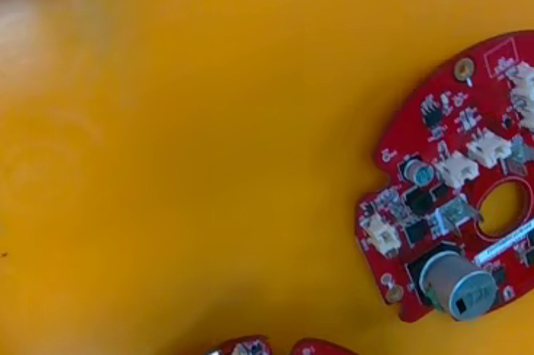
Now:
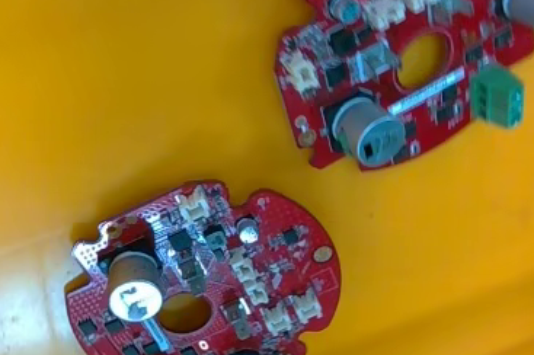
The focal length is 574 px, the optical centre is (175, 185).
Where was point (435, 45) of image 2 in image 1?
[514, 193]
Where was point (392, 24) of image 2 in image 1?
[466, 180]
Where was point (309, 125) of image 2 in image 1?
[395, 282]
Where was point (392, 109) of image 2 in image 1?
[478, 259]
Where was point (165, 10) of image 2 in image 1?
[243, 186]
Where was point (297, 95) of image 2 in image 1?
[380, 255]
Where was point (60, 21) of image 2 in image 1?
[147, 205]
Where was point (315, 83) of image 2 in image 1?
[396, 244]
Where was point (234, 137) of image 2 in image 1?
[320, 297]
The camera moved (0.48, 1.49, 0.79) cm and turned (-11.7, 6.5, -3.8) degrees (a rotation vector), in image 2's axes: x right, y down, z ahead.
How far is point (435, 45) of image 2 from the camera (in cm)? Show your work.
Same point in image 1: (514, 193)
Lens distortion: small
Without the rotation = (514, 193) rotated by (11.7, -6.5, 3.8) degrees = (438, 97)
Parallax in y = 97 − 45 = 52 px
Pixels from centre = 97 − 185 = -88 px
Depth = (focal length × move down − pixels from centre × move ahead) / parallax = (574 × 1.49 − (-88) × 0.79) / 52 = (855.26 − (-69.52)) / 52 = 924.78 / 52 = 17.8 cm
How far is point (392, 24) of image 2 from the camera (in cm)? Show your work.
Same point in image 1: (466, 180)
Lens distortion: small
Without the rotation = (466, 180) rotated by (11.7, -6.5, 3.8) degrees = (396, 81)
Parallax in y = 81 − 24 = 57 px
Pixels from centre = 81 − 185 = -104 px
Depth = (focal length × move down − pixels from centre × move ahead) / parallax = (574 × 1.49 − (-104) × 0.79) / 57 = (855.26 − (-82.16)) / 57 = 937.42 / 57 = 16.4 cm
